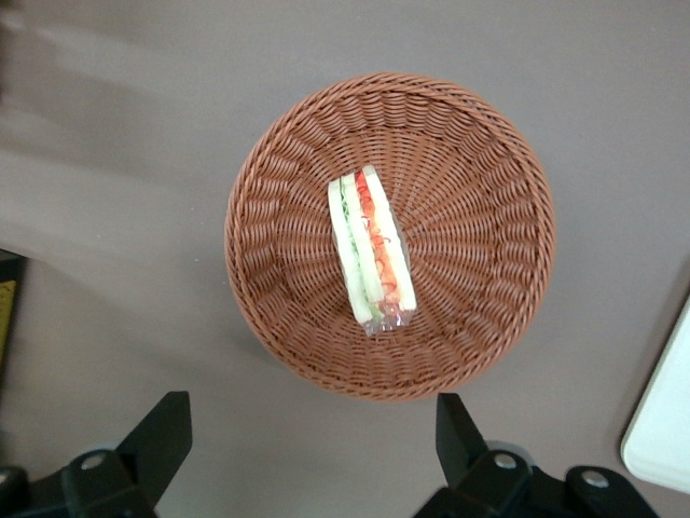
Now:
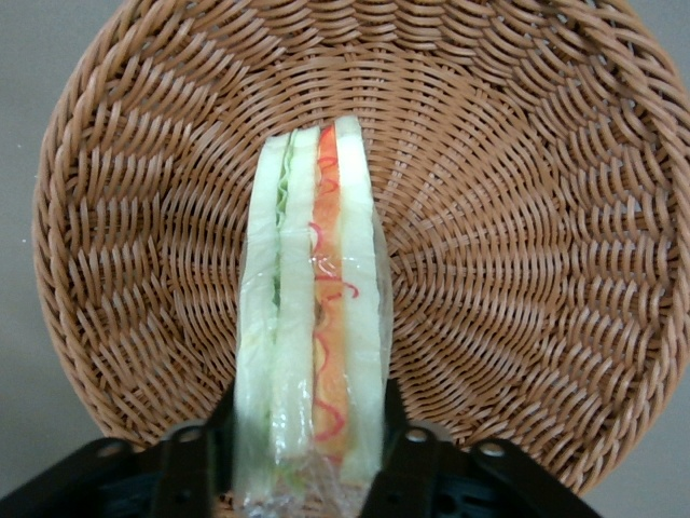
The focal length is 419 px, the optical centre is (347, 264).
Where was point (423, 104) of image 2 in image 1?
[403, 152]
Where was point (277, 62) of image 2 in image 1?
[327, 144]
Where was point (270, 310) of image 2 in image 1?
[353, 254]
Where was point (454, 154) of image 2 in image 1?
[423, 175]
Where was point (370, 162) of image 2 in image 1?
[383, 185]
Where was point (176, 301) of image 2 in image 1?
[287, 277]
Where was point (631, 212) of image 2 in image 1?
[513, 188]
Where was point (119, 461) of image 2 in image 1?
on the gripper
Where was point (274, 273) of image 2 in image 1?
[351, 240]
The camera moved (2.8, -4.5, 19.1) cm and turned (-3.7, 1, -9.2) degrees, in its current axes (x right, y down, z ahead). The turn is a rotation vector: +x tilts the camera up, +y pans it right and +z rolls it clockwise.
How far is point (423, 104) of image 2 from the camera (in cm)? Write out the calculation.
In image 1: (403, 152)
Lens distortion: small
With the camera's turn undone = (403, 152) rotated by (3.7, -1, 9.2) degrees = (416, 133)
Parallax in y = 133 − 104 = 29 px
Pixels from centre = 133 − 264 = -131 px
Depth = (focal length × move down − pixels from centre × move ahead) ÷ parallax = (419 × (-4.5) − (-131) × 19.1) ÷ 29 = (-1885.5 − (-2502.1)) ÷ 29 = 616.6 ÷ 29 = 21.3 cm
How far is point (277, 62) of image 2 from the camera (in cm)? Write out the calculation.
In image 1: (327, 144)
Lens distortion: small
With the camera's turn undone = (327, 144) rotated by (3.7, -1, 9.2) degrees = (341, 112)
Parallax in x = 341 − 277 = 64 px
Pixels from centre = 341 − 347 = -6 px
Depth = (focal length × move right − pixels from centre × move ahead) ÷ parallax = (419 × 2.8 − (-6) × 19.1) ÷ 64 = (1173.2 − (-114.6)) ÷ 64 = 1287.8 ÷ 64 = 20.1 cm
